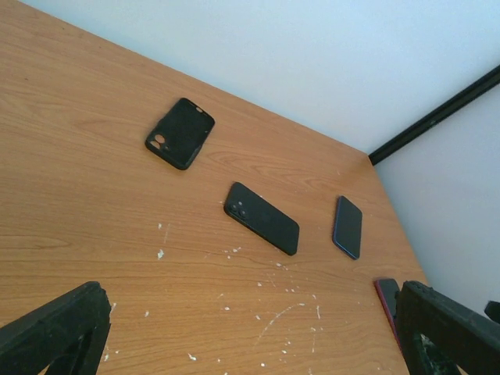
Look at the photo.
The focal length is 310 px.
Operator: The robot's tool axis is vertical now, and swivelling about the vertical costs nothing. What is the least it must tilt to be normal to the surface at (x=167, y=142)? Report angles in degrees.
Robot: 1
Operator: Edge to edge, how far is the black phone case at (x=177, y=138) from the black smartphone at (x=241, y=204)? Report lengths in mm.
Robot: 73
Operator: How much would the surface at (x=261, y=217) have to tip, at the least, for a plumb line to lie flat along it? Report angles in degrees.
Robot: 90
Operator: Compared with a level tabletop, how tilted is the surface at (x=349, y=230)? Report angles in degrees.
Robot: 0
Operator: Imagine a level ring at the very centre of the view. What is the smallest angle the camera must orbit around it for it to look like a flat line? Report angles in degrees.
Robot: 40
